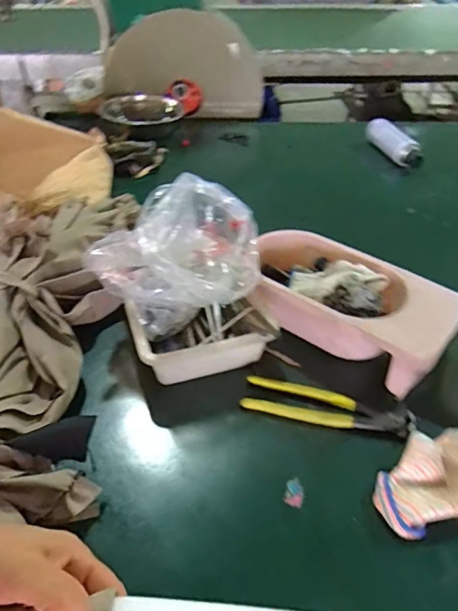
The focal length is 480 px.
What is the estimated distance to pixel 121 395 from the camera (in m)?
0.623

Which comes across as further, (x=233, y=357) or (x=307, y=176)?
(x=307, y=176)

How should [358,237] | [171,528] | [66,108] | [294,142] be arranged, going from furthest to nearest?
[66,108], [294,142], [358,237], [171,528]

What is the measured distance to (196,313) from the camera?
0.665m

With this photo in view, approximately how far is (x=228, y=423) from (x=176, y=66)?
1146mm

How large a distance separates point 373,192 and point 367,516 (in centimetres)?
75.0

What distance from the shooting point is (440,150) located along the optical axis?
4.203 ft

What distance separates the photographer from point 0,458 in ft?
1.564

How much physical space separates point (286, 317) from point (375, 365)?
0.140 m

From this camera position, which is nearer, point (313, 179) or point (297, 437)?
point (297, 437)

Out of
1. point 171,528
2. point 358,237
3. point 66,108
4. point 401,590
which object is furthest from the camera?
point 66,108

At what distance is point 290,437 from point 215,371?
129 millimetres

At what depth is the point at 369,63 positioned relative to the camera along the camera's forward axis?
2.313m

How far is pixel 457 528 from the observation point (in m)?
0.498

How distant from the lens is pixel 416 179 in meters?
1.097

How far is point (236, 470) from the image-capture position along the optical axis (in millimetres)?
557

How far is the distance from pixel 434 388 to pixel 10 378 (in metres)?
0.571

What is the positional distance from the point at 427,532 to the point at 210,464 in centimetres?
24.1

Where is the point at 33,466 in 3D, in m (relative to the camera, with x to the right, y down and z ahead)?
(-0.201, 0.165, 0.493)

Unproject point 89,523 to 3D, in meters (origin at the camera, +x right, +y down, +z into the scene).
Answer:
(-0.143, 0.223, 0.491)

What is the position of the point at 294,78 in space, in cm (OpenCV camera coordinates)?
(31.6, -109.1, 231.4)

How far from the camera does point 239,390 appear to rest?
2.098 ft

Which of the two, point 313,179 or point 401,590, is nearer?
point 401,590
